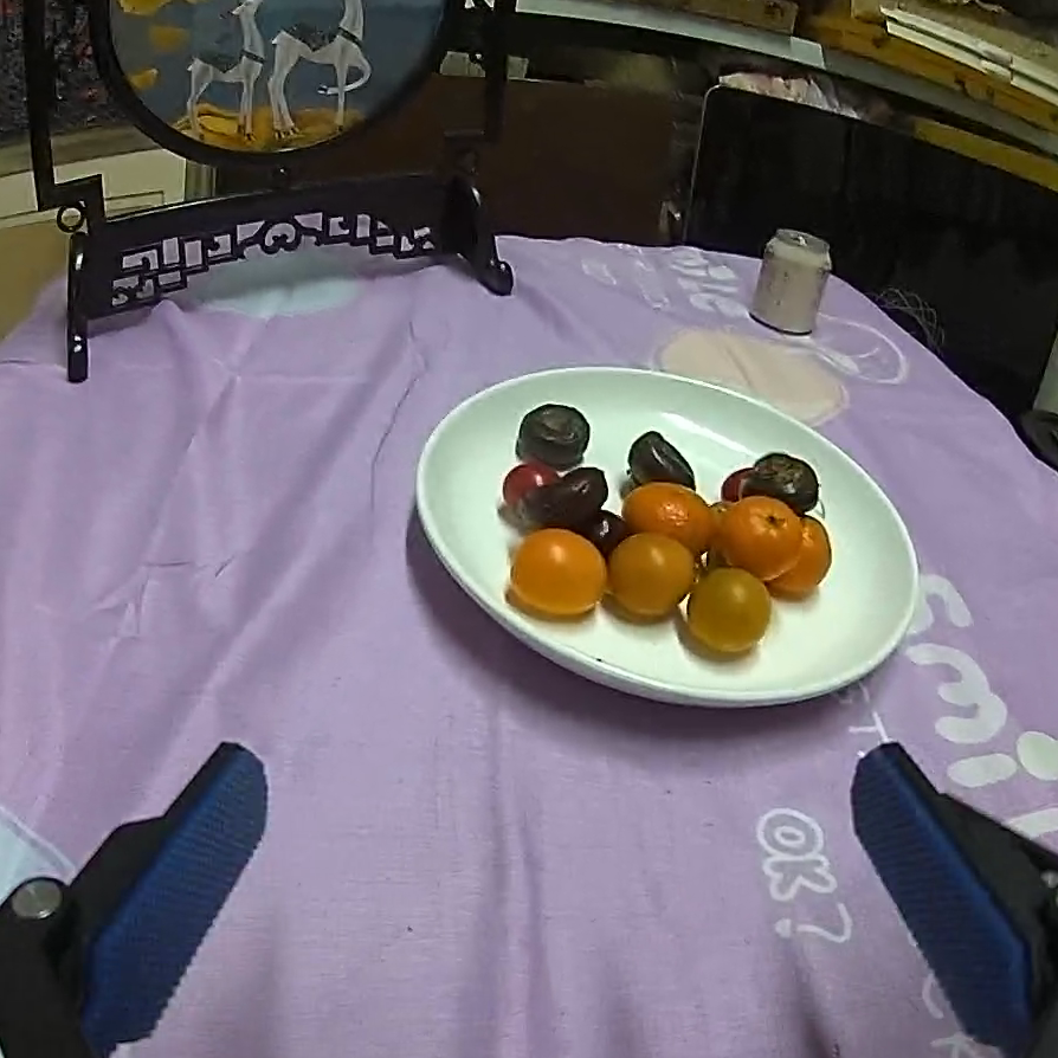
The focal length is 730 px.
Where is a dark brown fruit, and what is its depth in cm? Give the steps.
Position in the image: (789, 481)
Edges: (750, 468), (818, 493)
Span in pixels = sqrt((818 - 750)^2 + (493 - 468)^2) = 72 px
Physical span: about 3.6 cm
Depth = focal length * physical span / span in pixels = 730 * 3.6 / 72 = 36.5 cm
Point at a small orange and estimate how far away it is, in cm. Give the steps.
Position in the image: (559, 576)
Edges: (514, 561), (605, 587)
Span in pixels = sqrt((605 - 514)^2 + (587 - 561)^2) = 95 px
Physical span: about 4.0 cm
Depth = focal length * physical span / span in pixels = 730 * 4.0 / 95 = 30.7 cm
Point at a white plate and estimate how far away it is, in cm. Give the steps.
Position in the image: (823, 640)
Edges: (421, 455), (909, 618)
Span in pixels = sqrt((909 - 421)^2 + (618 - 455)^2) = 515 px
Physical span: about 24.8 cm
Depth = focal length * physical span / span in pixels = 730 * 24.8 / 515 = 35.2 cm
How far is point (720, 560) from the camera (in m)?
0.34
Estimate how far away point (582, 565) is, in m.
0.31
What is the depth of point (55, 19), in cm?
32.0
